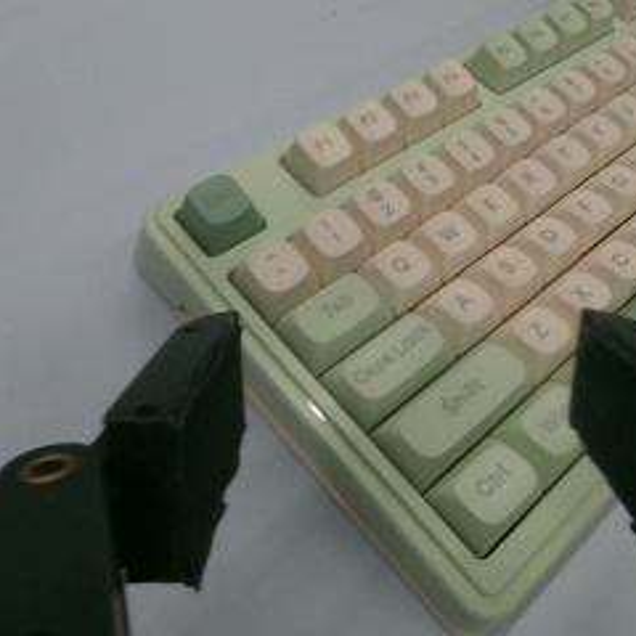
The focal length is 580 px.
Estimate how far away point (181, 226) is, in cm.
16.4
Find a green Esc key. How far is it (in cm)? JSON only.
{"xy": [221, 218], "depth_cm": 15.6}
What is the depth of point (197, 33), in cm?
27.2
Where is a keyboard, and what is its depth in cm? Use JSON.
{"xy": [626, 165], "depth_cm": 18.9}
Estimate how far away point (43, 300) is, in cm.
18.3
